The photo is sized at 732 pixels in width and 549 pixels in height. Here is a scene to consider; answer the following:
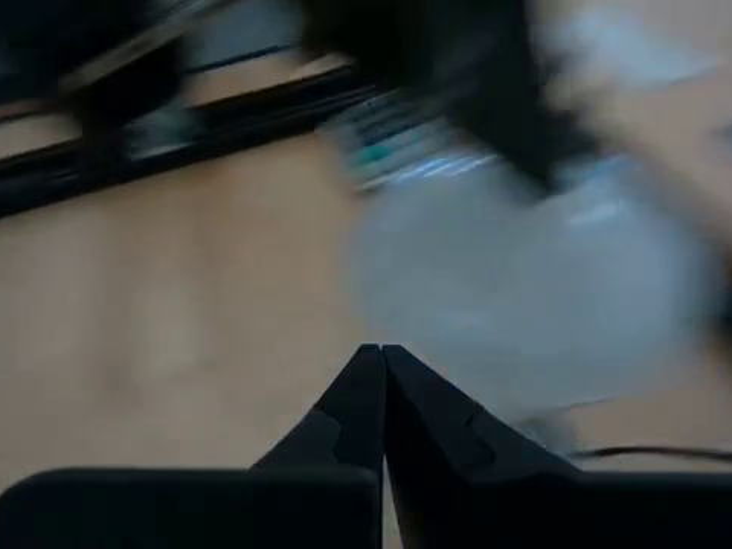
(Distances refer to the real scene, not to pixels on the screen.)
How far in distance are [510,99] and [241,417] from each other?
0.779 ft

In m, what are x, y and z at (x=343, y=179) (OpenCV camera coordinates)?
(-0.020, -0.083, 0.432)

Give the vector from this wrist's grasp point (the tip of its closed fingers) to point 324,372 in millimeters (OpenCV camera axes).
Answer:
(-30, 42, 199)

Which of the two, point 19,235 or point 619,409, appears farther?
point 19,235

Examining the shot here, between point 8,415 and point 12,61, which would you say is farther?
point 8,415

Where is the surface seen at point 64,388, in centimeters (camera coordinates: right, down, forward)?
(-20.0, 7.5, 31.3)

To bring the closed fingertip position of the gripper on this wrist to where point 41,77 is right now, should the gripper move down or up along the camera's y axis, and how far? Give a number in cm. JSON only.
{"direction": "up", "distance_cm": 5.6}

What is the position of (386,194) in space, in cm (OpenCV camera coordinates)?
(1.6, -6.6, 41.1)

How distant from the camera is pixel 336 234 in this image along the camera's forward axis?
1.270ft

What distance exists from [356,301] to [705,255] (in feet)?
0.785

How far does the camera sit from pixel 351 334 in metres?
0.326

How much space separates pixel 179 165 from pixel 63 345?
201mm

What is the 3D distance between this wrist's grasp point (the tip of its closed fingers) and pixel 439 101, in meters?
0.065

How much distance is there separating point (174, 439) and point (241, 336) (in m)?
0.078

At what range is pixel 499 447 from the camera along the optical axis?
6.3 cm

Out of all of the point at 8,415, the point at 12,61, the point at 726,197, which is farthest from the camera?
the point at 726,197

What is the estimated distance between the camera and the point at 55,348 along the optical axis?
0.334m

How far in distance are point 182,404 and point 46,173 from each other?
29.7cm

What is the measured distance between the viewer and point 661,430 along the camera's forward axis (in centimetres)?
27.2

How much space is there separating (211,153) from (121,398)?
0.252 metres

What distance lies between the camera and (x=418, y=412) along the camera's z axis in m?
0.073

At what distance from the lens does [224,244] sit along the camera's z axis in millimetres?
389

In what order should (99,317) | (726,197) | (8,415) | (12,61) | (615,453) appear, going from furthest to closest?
1. (726,197)
2. (99,317)
3. (8,415)
4. (615,453)
5. (12,61)

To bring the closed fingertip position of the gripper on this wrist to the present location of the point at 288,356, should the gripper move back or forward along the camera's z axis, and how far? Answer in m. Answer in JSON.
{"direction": "forward", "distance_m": 0.208}

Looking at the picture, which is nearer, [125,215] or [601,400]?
[601,400]

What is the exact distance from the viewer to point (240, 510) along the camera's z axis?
0.035 m

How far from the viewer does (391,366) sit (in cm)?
9.2
